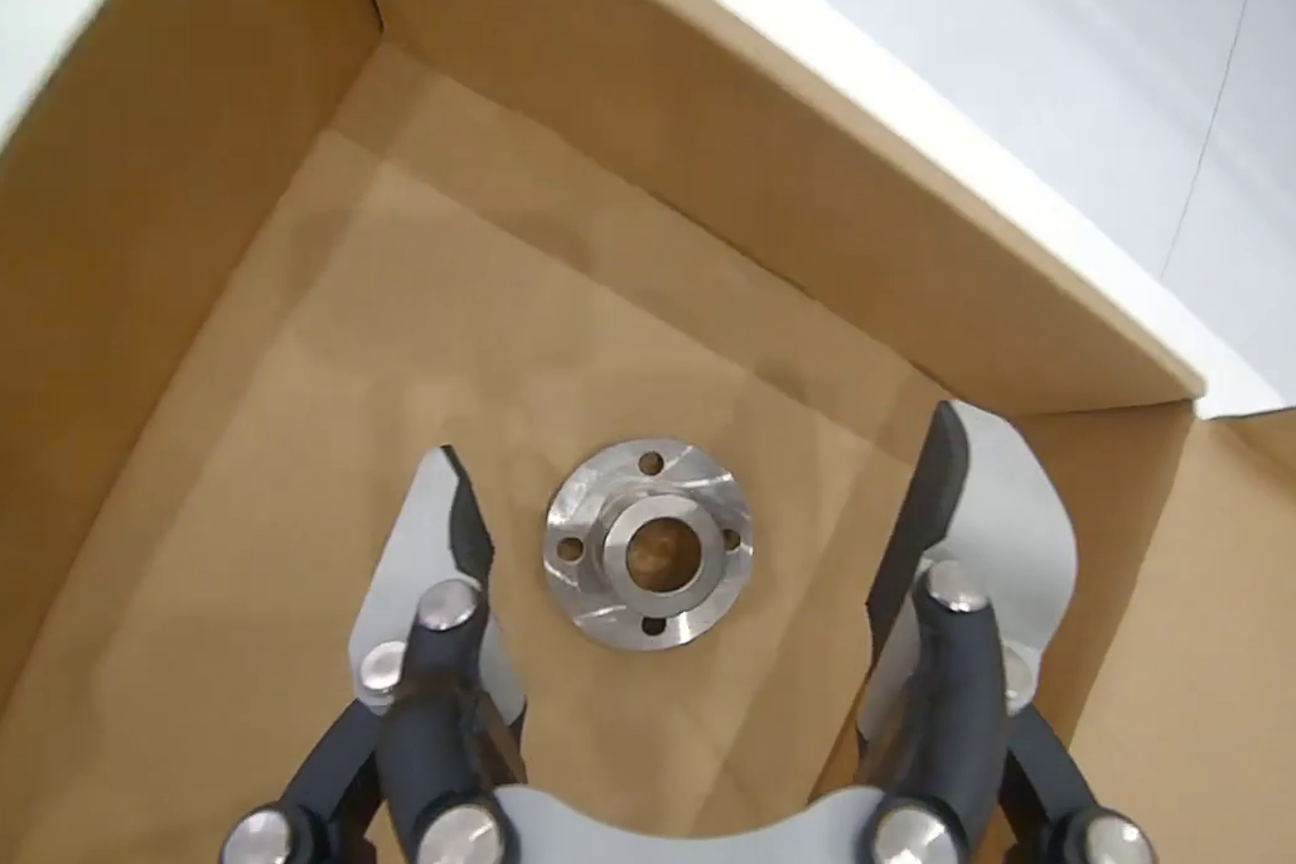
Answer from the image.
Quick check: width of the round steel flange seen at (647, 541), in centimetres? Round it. 5 centimetres
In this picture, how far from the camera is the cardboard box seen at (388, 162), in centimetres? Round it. 14 centimetres
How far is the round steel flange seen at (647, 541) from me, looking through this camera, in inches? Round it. 6 inches
